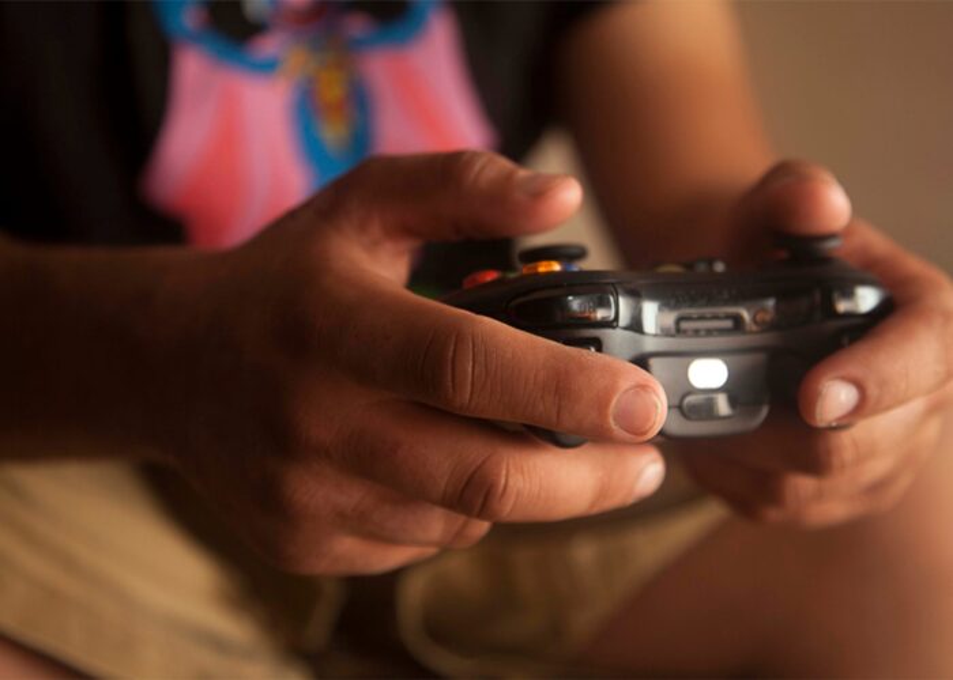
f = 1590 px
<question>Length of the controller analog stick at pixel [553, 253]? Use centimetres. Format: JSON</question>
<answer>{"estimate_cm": 1.8}</answer>
